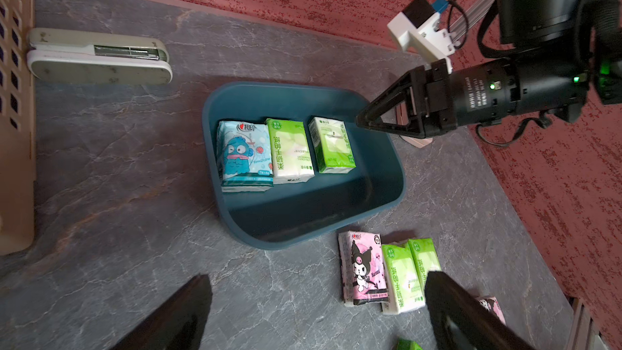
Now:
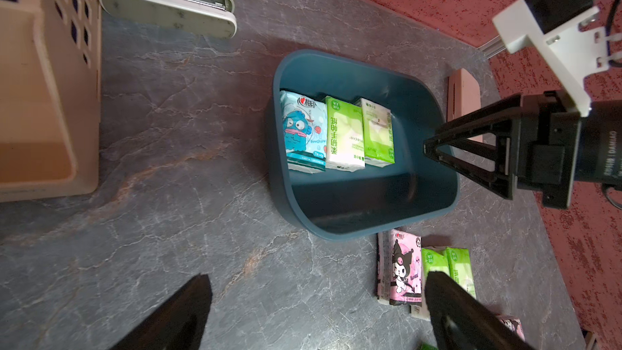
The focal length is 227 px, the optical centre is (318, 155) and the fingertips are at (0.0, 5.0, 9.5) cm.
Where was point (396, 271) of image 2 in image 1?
[356, 270]
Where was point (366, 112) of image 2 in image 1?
[321, 128]
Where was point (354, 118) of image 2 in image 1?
[296, 133]
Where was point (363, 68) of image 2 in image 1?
[299, 89]
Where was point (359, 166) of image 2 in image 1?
[309, 174]
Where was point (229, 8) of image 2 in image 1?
[163, 57]
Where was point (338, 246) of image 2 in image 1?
[298, 258]
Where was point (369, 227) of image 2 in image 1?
[316, 230]
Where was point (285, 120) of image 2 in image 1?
[226, 148]
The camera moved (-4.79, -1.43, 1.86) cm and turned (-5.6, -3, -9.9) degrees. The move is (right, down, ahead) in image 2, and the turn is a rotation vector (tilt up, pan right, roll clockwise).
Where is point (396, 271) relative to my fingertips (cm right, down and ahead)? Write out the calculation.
In image 1: (356, 270)
Lens distortion: small
Corrected for the turn = (356, 270) rotated by (5.6, 3, 9.9) degrees = (348, 250)
Disparity in x = 348 − 396 = -48 px
Pixels from centre = 348 − 318 = 30 px
Depth = (focal length × move right − pixels from centre × move ahead) ÷ disparity = (227 × (-4.79) − 30 × 1.86) ÷ (-48) = (-1087.33 − 55.8) ÷ (-48) = -1143.13 ÷ (-48) = 23.8 cm
Right of the camera ≈ 8.2 cm
Down from the camera ≈ 11.3 cm
Offset = (right, down, depth) − fingertips = (8.2, 11.3, 23.8) − (0.0, 5.0, 9.5) = (8.2, 6.3, 14.3) cm
Would closing now pinch that exact spot? no
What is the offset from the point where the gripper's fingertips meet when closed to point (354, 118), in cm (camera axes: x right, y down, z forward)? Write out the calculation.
In image 1: (296, 133)
Lens distortion: small
Corrected for the turn = (296, 133) rotated by (5.6, 3, 9.9) degrees = (314, 108)
Disparity in x = 314 − 354 = -40 px
Pixels from centre = 314 − 318 = -4 px
Depth = (focal length × move right − pixels from centre × move ahead) ÷ disparity = (227 × (-4.79) − (-4) × 1.86) ÷ (-40) = (-1087.33 − (-7.44)) ÷ (-40) = -1079.89 ÷ (-40) = 27.0 cm
Right of the camera ≈ 4.2 cm
Down from the camera ≈ -4.1 cm
Offset = (right, down, depth) − fingertips = (4.2, -4.1, 27.0) − (0.0, 5.0, 9.5) = (4.2, -9.1, 17.5) cm
Would closing now pinch that exact spot? no
